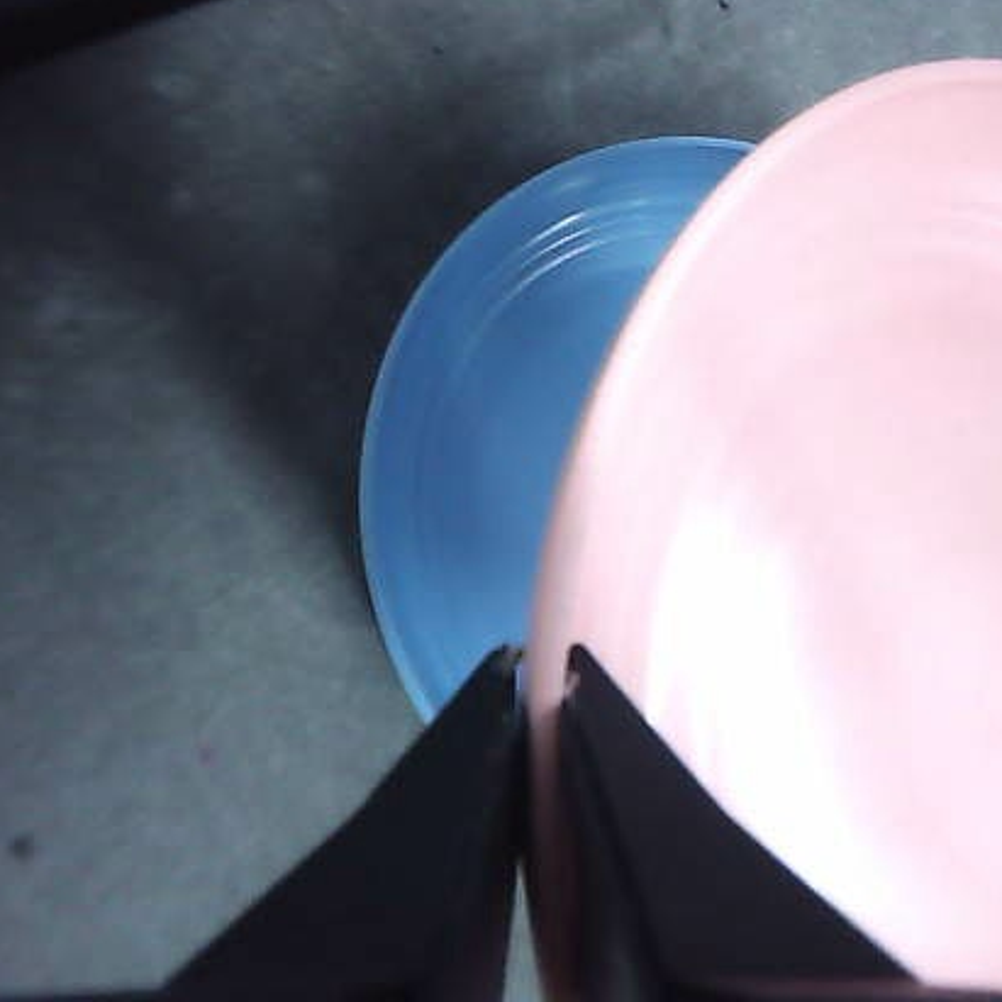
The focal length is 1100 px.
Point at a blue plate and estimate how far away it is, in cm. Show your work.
Position in the image: (508, 330)
Edges: (387, 641), (614, 147)
Span in pixels = √((614 − 387)² + (641 − 147)²) = 544 px
Real span ≈ 13.9 cm
Distance from the camera = focal length × real span / span in pixels = 1100 × 13.9 / 544 = 28.1 cm
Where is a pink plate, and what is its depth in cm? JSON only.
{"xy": [925, 532], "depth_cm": 19.3}
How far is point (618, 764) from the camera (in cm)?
9.4
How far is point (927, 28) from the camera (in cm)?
37.3
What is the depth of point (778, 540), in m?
0.18
